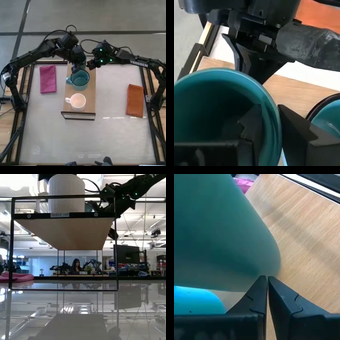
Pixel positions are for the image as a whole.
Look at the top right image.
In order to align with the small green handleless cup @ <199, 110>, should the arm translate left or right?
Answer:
From what I can see, left.
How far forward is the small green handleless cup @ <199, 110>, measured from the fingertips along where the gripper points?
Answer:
19 mm.
